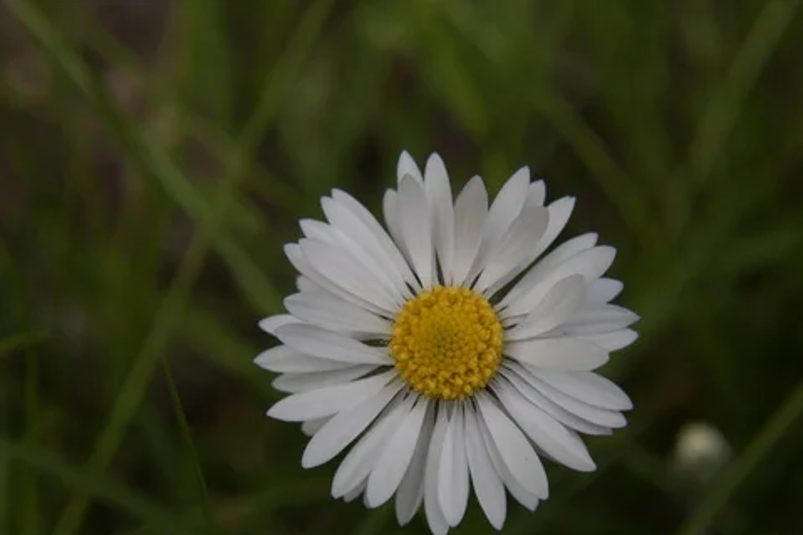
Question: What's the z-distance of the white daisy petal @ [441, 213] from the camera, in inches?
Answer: 3.9 in

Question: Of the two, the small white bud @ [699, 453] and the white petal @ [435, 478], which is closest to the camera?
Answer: the white petal

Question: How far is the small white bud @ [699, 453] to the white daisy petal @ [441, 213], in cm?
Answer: 3.5 cm

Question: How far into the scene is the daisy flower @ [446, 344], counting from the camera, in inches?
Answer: 4.0 in

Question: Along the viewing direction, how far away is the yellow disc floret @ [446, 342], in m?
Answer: 0.102 m

